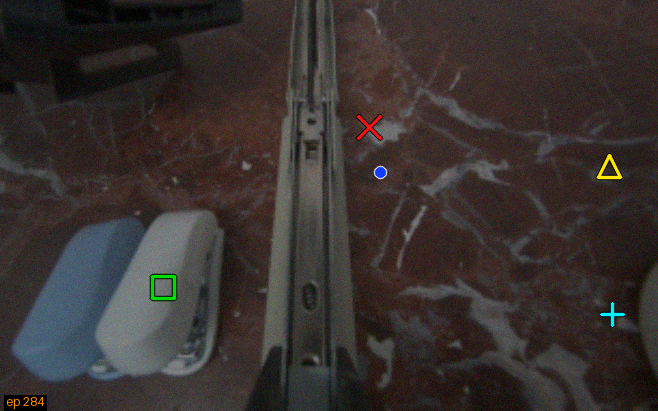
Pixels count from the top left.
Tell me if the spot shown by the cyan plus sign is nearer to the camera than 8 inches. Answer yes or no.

Yes

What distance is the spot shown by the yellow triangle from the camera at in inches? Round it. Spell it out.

Five inches

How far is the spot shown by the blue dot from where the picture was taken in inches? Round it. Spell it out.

Six inches

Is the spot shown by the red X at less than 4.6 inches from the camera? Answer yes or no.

No

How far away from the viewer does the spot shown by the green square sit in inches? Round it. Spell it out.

Three inches

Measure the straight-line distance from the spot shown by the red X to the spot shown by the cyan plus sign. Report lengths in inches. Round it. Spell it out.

Five inches

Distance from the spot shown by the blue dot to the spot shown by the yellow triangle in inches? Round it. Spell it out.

Four inches

